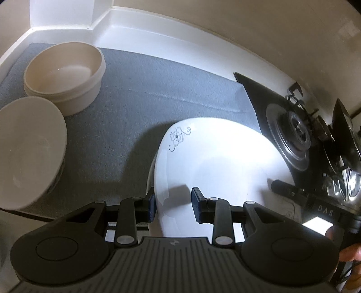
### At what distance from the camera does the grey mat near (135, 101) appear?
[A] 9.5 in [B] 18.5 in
A

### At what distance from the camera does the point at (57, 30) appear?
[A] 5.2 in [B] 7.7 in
B

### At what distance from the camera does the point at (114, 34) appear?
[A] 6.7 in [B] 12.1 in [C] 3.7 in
B

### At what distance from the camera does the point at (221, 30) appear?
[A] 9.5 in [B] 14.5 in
B

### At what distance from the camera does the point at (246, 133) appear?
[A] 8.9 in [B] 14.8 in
A

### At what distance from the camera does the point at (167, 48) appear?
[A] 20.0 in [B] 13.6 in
B

